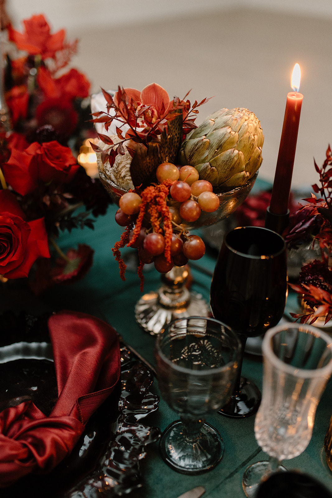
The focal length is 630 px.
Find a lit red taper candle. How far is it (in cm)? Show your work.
Location: (287, 149)
Edge pixels: (278, 214), (297, 63)
Size in the image = √((297 - 278)² + (214 - 63)²) = 152 px
True size ≈ 18.4 cm
Distance = focal length · true size / size in the image = 630 · 18.4 / 152 = 76.3 cm
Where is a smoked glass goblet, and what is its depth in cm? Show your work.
Location: (249, 297)
Edge pixels: (240, 416), (254, 226)
Size in the image = √((254 - 240)² + (416 - 226)²) = 191 px
True size ≈ 20.1 cm
Distance = focal length · true size / size in the image = 630 · 20.1 / 191 = 66.3 cm
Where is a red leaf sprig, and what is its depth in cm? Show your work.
Location: (141, 117)
Edge pixels: (92, 144), (208, 98)
Size in the image = √((208 - 92)² + (144 - 98)²) = 125 px
True size ≈ 13.7 cm
Distance = focal length · true size / size in the image = 630 · 13.7 / 125 = 69.0 cm
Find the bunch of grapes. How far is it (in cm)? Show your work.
Location: (180, 211)
Edge pixels: (147, 263), (195, 169)
Size in the image = √((195 - 147)² + (263 - 169)²) = 106 px
True size ≈ 11.4 cm
Distance = focal length · true size / size in the image = 630 · 11.4 / 106 = 67.8 cm
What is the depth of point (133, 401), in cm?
69.5
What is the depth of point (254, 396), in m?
0.742
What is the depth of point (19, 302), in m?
0.889
